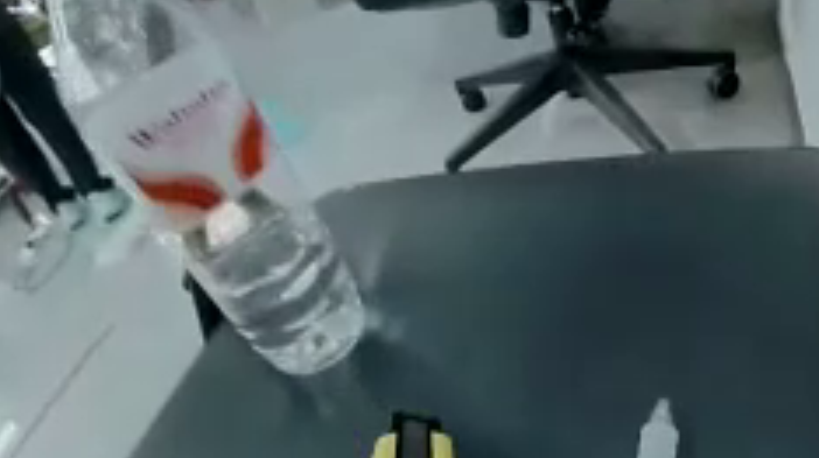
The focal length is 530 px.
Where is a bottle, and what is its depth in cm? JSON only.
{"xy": [173, 113], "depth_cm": 16.9}
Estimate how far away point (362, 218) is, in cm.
36.9
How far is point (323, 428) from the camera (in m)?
0.25
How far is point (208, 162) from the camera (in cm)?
18.4
